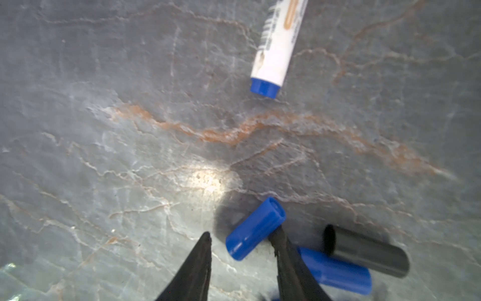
Operator: With the camera turning rightward, would whatever is at the centre of the current view leave the shot earlier or later than the black cap at (364, 250)?
Robot: earlier
Operator: Which thirds line would the black cap at (364, 250) have to cross the centre of the frame to reach: left or right?
Robot: left
